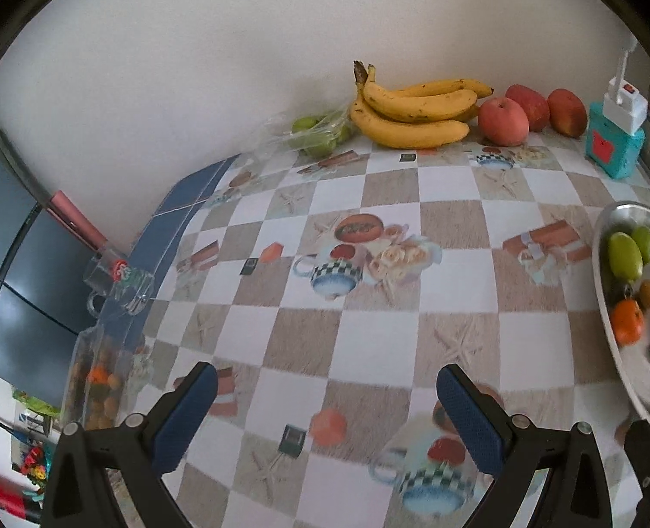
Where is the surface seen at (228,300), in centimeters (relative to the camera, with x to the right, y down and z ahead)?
(-11.2, 4.1, 29.0)

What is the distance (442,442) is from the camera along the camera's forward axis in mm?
135

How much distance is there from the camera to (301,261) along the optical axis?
0.28m

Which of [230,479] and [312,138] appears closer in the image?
[230,479]

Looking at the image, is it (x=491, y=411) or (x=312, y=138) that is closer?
(x=491, y=411)

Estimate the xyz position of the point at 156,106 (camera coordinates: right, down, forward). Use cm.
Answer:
(-40.6, -39.7, 46.7)

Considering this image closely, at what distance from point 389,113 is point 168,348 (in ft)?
1.39

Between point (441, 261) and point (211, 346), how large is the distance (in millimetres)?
248

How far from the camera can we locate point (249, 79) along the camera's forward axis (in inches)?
16.33

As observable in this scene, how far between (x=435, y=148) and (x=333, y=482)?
0.38m

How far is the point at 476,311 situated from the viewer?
0.18 metres

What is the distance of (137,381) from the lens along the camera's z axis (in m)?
0.27

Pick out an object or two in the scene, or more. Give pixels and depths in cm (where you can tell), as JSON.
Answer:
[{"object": "bananas", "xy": [410, 112], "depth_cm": 29.3}, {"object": "tray", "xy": [604, 293]}, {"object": "glass mug", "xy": [120, 280]}]

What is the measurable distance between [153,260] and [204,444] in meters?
0.38

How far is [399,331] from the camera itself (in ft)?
0.65

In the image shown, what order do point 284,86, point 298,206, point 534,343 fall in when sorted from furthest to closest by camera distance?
point 284,86
point 298,206
point 534,343

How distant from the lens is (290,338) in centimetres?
23.1

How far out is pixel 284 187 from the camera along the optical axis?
0.37 metres
